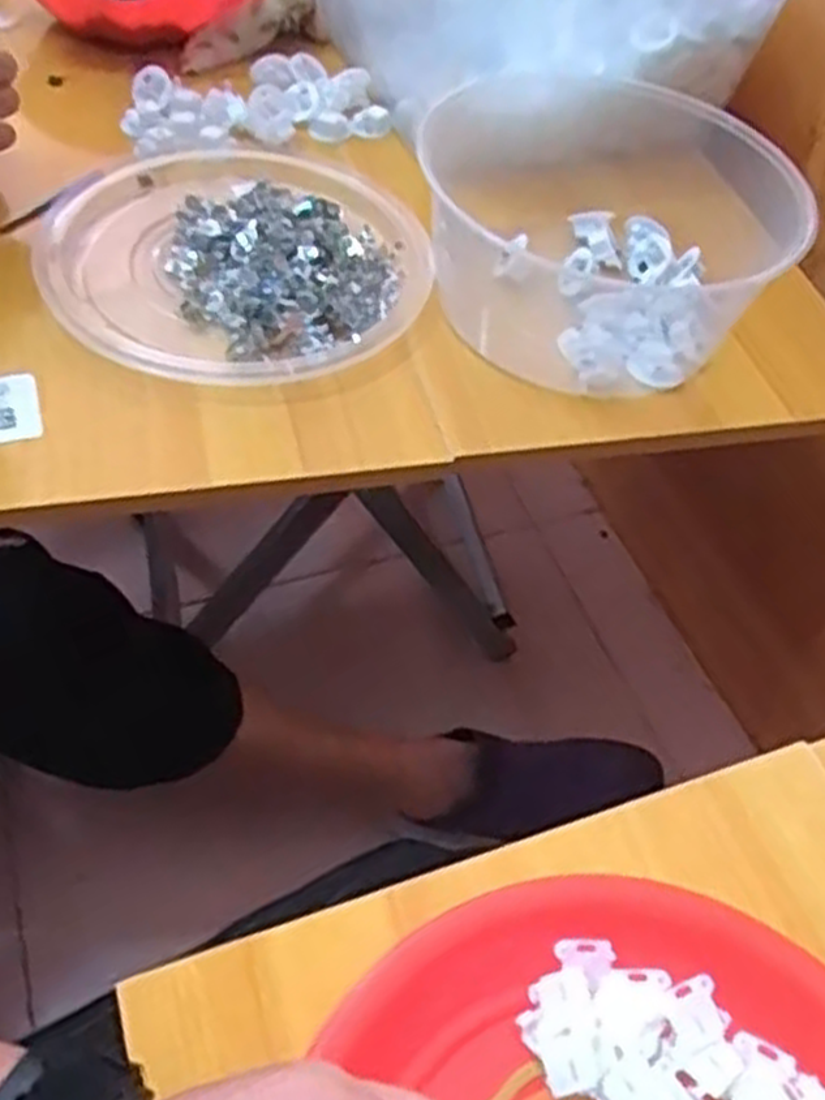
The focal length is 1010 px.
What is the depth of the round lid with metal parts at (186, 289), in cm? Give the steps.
Opposite edges: (31, 267), (433, 267)
Real size ≈ 25.7 cm
Apparent size = 433 - 31 = 402 px
Distance = focal length · real size / apparent size = 1010 · 25.7 / 402 = 64.6 cm
